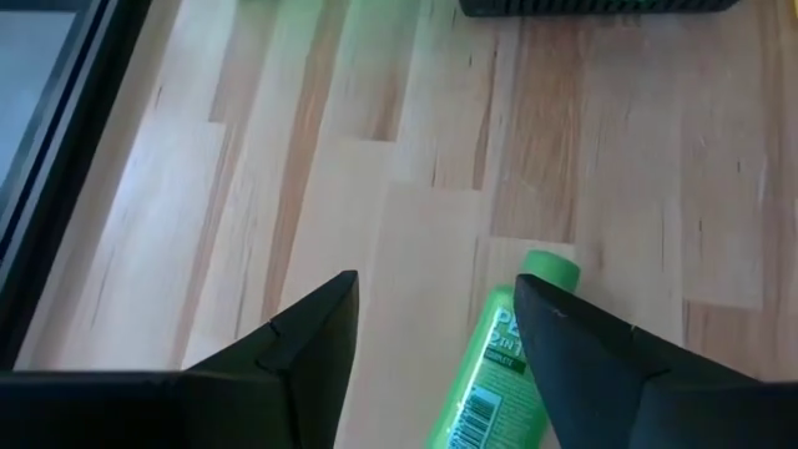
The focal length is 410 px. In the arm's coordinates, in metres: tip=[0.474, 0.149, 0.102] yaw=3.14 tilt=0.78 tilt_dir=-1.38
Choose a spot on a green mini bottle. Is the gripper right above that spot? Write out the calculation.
Green mini bottle: at (499, 376)
Going straight down, the gripper lands at: (457, 339)
Offset right in the picture ≈ 0.016 m
Offset up in the picture ≈ -0.016 m
Picture right, in the arm's axes = (cos(yaw), sin(yaw)) = (cos(3.14), sin(3.14)) = (-1.000, 0.002)
Picture up, in the arm's axes = (-sin(yaw), cos(yaw)) = (-0.002, -1.000)
Move = offset right × picture right + offset up × picture up = 0.016 × (-1.000, 0.002) + (-0.016) × (-0.002, -1.000) = (-0.016, 0.016) m
New position = tip + move = (0.474, 0.149) + (-0.016, 0.016) = (0.458, 0.165) m
Distance to move = √((-0.016)² + 0.016²) = 0.023 m
Lined up (within 0.02 m)? 0.023 ≥ 0.02, so no
